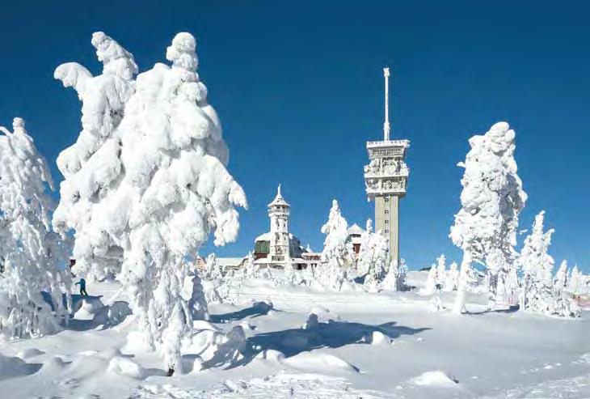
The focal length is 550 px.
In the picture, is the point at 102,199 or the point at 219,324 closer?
the point at 102,199

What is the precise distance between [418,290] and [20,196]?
45.5m

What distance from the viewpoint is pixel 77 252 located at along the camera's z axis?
1547cm

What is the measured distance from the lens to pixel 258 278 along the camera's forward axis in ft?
179

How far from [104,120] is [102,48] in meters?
2.50

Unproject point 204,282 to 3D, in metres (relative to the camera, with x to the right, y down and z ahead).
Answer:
(-5.30, 4.85, 31.80)

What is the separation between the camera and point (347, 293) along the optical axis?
1763 inches

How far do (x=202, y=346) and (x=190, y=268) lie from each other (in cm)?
733

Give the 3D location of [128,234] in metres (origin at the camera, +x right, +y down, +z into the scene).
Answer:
(-4.62, 0.97, 15.20)

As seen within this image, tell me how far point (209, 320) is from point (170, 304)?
28.5 feet

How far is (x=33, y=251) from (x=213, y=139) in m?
7.20

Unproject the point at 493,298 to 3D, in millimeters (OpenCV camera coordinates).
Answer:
(12383, 6154, 34062)

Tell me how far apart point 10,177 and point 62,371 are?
7320 millimetres

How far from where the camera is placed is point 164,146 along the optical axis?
14.4 metres

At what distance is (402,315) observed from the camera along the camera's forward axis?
30.0 metres

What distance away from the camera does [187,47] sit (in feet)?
50.4

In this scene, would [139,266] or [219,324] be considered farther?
[219,324]

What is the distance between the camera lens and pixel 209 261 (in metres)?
57.0

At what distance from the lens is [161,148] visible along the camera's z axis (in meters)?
14.6

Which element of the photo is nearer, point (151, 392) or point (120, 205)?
point (151, 392)

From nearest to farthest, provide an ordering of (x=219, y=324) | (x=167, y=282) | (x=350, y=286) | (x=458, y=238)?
(x=167, y=282), (x=219, y=324), (x=458, y=238), (x=350, y=286)

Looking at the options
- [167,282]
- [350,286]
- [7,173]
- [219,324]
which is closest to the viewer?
[167,282]

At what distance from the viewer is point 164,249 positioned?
580 inches
